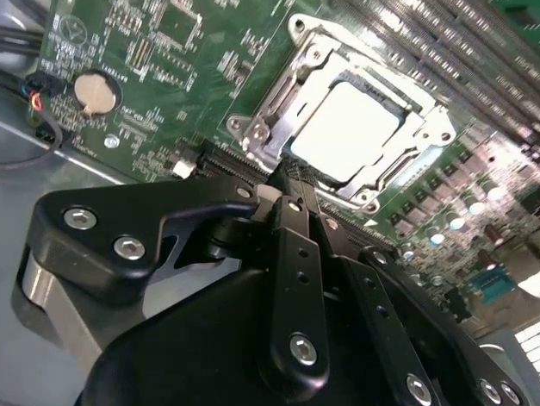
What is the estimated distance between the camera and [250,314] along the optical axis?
74mm

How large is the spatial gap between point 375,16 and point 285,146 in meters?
0.07

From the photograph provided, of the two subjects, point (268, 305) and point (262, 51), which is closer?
point (268, 305)

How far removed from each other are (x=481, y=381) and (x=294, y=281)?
0.05 metres

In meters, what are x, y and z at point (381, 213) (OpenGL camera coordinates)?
(0.067, -0.006, -0.207)

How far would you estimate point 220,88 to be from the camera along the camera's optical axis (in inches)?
6.55

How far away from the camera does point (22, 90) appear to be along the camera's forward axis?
0.15m

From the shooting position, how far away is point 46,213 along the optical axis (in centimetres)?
6.8

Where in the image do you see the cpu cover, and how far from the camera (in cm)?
[267,108], 16.6 cm

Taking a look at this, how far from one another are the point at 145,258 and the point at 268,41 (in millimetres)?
121

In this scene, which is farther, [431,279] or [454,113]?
[431,279]

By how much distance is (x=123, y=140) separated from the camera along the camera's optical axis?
18.5cm

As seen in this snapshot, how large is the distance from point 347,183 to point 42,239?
0.15 m

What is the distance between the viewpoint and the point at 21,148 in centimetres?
17.0

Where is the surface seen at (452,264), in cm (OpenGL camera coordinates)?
(12.3, -4.1, -23.0)

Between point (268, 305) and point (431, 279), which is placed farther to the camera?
point (431, 279)

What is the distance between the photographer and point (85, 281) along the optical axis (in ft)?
0.22

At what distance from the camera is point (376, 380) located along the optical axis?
0.220 ft
